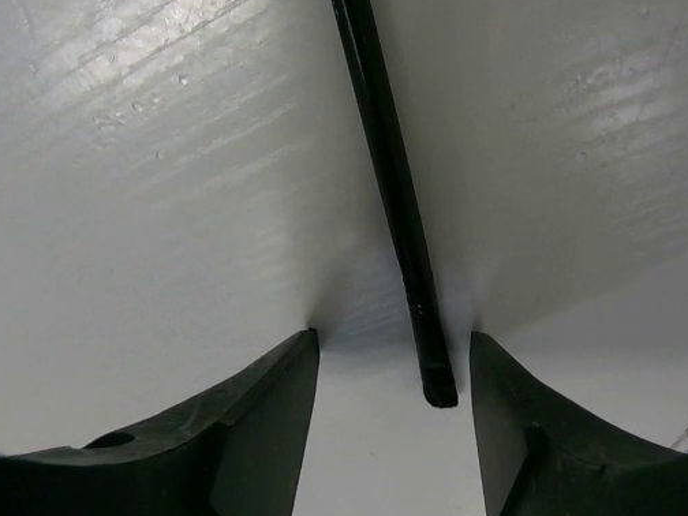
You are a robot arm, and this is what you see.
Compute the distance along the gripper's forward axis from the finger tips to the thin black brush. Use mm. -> about 11 mm
